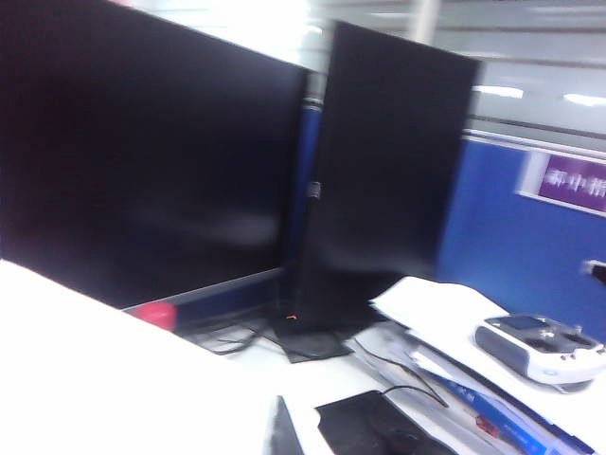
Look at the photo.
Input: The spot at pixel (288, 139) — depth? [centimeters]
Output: 70.9 cm or so.
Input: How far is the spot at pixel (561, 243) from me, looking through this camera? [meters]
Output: Close to 0.777 m.
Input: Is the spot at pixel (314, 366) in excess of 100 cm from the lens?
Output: No
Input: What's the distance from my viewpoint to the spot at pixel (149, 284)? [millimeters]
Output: That's 574 mm.
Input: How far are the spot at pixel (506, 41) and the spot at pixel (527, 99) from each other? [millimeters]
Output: Just about 134 mm.
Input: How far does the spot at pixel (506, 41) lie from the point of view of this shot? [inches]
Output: I'd say 34.9 in.
